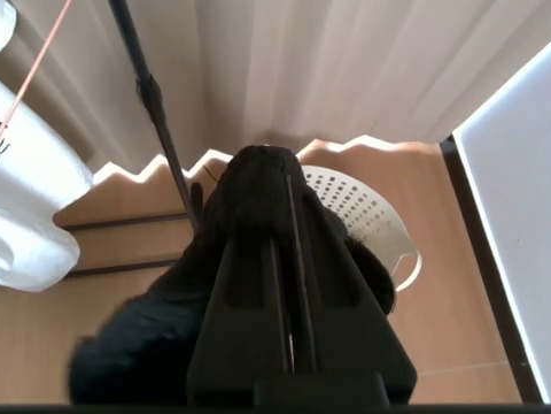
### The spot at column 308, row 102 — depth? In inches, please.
About 44.7 in.

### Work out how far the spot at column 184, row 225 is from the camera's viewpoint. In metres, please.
About 1.304 m.

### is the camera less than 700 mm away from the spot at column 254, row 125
No.

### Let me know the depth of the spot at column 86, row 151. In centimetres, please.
About 113.7 cm.

